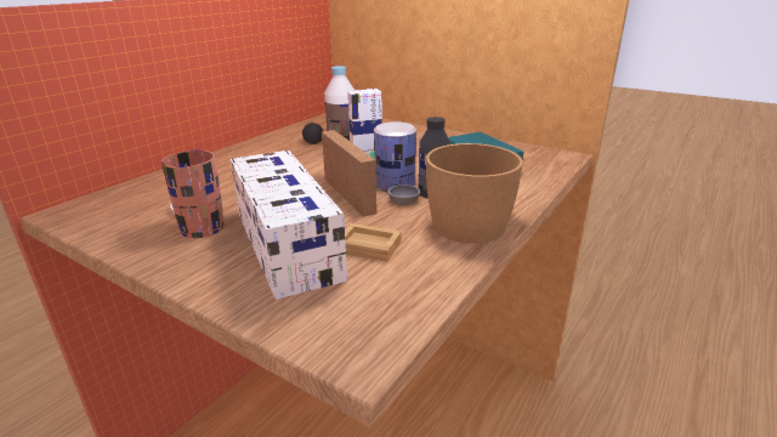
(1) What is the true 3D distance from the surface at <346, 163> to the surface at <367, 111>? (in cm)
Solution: 21.2
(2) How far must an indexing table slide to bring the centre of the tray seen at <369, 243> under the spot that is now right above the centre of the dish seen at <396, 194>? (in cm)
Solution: 16.5
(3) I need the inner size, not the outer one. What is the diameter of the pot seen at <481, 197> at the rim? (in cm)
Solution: 12.9
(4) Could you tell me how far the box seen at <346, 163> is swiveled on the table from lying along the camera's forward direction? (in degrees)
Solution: 26
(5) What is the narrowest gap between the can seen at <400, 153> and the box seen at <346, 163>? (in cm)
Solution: 4.3
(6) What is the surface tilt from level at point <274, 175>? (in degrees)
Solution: 0
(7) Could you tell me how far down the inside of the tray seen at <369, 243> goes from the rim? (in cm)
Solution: 0.9
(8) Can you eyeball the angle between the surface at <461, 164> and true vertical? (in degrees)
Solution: 4
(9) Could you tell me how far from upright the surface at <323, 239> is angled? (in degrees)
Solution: 0
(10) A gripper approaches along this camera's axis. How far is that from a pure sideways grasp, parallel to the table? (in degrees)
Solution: 27
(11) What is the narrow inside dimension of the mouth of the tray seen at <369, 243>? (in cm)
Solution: 4.0
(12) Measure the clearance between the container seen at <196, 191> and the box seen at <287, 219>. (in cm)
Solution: 2.3
